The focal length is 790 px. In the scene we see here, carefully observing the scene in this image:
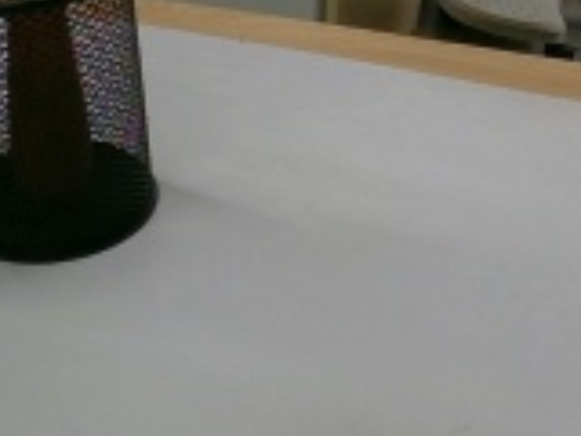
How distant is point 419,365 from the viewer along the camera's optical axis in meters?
0.25

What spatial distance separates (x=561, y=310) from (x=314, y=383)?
3.45 inches

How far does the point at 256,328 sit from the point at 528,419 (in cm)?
8.4

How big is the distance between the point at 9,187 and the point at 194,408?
10.7cm

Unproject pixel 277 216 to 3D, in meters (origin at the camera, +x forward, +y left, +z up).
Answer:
(0.312, 0.006, 0.001)

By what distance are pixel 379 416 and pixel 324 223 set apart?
0.10 meters

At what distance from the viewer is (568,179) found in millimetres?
339

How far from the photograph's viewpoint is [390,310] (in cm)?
26.7

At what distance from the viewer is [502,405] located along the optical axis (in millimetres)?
234

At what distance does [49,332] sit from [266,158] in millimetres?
136

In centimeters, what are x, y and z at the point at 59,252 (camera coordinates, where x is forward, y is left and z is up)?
(28.3, 8.5, -1.3)

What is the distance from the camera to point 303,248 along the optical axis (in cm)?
29.6

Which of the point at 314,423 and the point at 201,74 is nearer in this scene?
the point at 314,423

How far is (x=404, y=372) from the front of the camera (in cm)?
24.4

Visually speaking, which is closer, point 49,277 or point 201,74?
point 49,277

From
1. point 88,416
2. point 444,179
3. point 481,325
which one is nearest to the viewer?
point 88,416

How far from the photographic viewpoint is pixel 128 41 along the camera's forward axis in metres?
0.28

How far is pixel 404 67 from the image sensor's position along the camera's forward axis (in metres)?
0.47

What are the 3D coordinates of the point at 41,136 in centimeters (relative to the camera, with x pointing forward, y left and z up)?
(26.3, 8.5, 2.8)

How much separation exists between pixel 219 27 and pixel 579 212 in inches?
11.38

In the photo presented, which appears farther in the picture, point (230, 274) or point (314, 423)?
point (230, 274)

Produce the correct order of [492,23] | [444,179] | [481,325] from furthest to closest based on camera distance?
[492,23]
[444,179]
[481,325]

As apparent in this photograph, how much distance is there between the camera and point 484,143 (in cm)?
36.4
